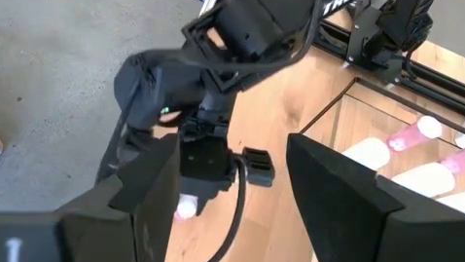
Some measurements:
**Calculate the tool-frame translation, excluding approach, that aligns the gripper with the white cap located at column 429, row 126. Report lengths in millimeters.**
Right 265 millimeters, down 105 millimeters

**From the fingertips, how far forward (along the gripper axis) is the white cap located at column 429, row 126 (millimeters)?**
About 242 millimeters

